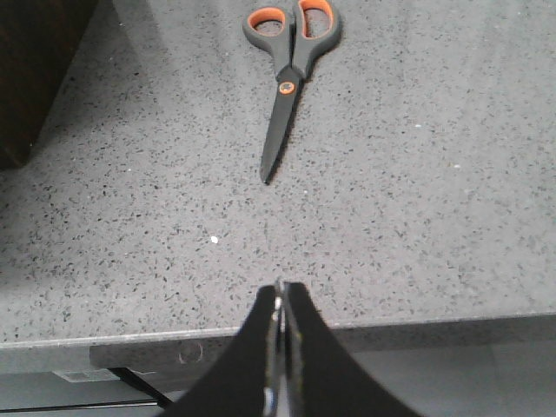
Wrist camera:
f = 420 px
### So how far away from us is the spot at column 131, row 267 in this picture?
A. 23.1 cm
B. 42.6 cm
A. 23.1 cm

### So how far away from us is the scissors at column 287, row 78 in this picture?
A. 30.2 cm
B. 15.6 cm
A. 30.2 cm

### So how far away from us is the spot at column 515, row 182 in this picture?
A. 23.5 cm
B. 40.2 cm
A. 23.5 cm

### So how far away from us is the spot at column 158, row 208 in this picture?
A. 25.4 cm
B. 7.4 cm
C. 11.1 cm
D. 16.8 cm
A. 25.4 cm

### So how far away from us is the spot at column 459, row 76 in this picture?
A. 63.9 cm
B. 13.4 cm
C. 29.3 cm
C. 29.3 cm

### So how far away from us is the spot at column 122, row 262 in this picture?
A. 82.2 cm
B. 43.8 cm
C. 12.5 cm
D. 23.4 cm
D. 23.4 cm

